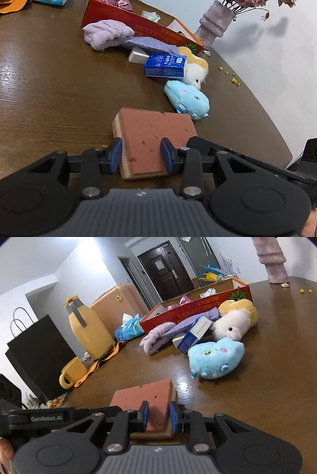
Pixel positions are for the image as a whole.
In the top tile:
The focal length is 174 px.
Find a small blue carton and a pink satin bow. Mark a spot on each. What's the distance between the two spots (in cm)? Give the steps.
Small blue carton: at (165, 65), depth ≈ 30.4 cm
Pink satin bow: at (119, 2), depth ≈ 48.5 cm
Offset across the image ≈ 27.1 cm
Depth offset = 48.5 - 30.4 = 18.1 cm
Total distance = √(offset across the image² + depth offset²) = √(27.1² + 18.1²) = 32.6 cm
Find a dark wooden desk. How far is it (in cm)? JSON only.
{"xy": [27, 87], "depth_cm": 17.9}
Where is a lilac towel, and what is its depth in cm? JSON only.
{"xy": [108, 34], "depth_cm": 29.8}
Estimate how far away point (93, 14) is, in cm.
33.5
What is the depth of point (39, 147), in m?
0.143
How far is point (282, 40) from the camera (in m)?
0.599
